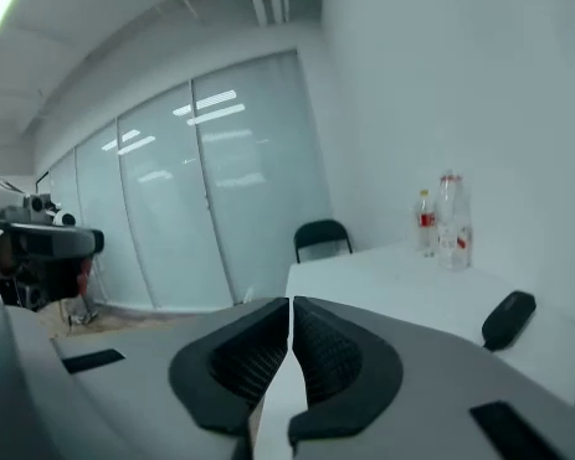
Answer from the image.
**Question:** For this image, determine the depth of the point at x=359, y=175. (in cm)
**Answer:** Depth: 142 cm.

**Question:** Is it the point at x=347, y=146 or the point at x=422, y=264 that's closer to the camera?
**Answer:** Going with the point at x=422, y=264.

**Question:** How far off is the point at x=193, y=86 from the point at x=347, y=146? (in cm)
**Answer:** I'd say 166 cm.

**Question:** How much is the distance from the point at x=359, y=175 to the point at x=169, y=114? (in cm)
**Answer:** About 197 cm, straight-line.

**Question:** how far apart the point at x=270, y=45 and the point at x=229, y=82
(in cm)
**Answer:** I get 55 cm.

